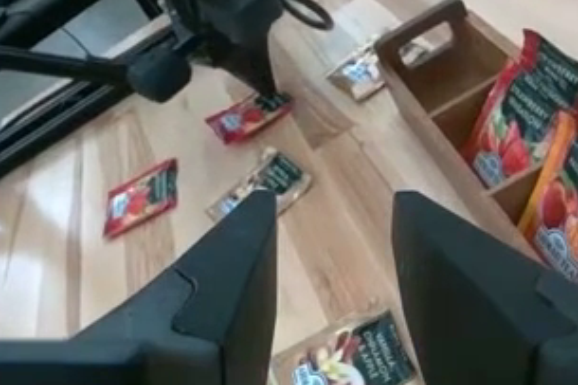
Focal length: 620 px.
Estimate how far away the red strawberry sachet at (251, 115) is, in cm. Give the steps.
Real size ≈ 7.5 cm
Endpoints: (217, 132), (289, 98)
Apparent size = √((289 - 217)² + (132 - 98)²) = 80 px
Distance = focal length × real size / apparent size = 620 × 7.5 / 80 = 58.1 cm
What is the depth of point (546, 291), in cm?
6.8
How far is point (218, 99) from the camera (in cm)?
62.3
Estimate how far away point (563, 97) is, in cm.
32.1
